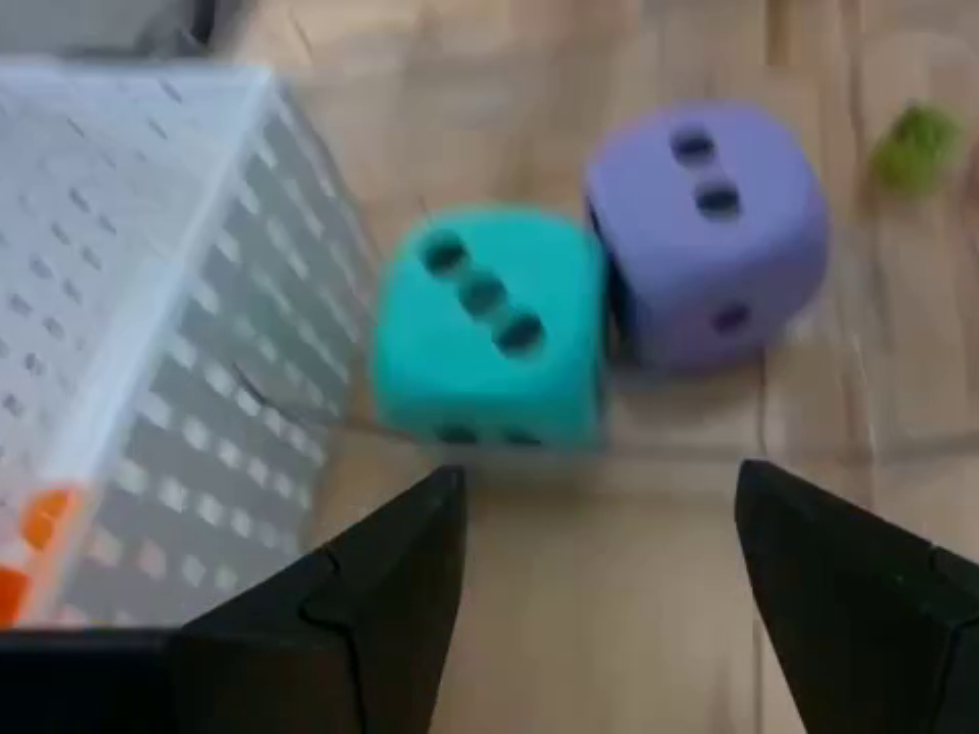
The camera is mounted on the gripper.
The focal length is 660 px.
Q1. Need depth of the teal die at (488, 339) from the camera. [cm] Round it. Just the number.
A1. 23

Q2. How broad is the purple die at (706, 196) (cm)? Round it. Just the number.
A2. 8

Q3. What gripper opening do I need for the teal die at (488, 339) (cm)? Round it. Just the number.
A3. 8

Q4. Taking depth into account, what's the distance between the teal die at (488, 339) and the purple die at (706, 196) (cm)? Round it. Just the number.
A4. 10

